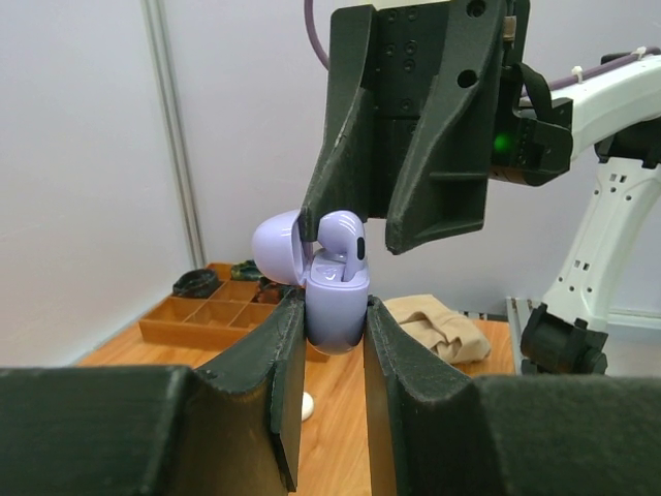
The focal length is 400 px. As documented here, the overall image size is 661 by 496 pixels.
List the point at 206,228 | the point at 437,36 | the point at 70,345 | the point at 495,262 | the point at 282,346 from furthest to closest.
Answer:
the point at 206,228 → the point at 495,262 → the point at 70,345 → the point at 437,36 → the point at 282,346

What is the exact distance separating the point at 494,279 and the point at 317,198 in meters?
0.76

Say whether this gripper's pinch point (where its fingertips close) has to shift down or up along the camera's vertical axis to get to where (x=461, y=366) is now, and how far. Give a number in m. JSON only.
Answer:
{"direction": "down", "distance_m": 0.163}

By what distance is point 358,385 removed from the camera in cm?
60.7

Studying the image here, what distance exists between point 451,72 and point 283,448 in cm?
14.8

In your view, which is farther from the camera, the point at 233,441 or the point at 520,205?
the point at 520,205

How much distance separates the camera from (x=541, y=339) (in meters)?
0.48

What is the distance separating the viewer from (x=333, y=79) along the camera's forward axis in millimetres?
183

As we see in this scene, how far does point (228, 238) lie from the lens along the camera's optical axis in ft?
3.22

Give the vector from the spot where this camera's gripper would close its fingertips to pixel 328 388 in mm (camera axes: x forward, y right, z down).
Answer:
(455, -11, 186)

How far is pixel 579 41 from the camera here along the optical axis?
643 millimetres

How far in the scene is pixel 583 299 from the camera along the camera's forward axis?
45.6 cm

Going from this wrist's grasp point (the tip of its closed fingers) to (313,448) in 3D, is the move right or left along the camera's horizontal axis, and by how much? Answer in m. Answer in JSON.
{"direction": "left", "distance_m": 0.029}

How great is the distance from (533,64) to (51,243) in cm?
86.1

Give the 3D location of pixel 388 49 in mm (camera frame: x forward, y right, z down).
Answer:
(194, 25, -98)

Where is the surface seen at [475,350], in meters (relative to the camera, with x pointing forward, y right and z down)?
(0.607, 0.209, 0.150)

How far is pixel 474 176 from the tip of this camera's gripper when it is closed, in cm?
8.5

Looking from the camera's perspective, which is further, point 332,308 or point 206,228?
point 206,228

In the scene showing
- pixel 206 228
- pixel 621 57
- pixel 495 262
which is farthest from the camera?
pixel 206 228

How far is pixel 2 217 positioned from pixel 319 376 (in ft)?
1.74

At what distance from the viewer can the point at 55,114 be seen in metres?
0.65

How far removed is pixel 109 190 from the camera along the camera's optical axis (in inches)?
30.20

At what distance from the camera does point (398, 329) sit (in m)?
0.11

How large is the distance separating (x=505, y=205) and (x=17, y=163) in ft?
2.70

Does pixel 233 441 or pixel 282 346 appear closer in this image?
pixel 233 441

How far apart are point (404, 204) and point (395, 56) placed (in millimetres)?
100

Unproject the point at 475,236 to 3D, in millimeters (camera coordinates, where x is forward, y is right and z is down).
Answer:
(805, 277, -31)
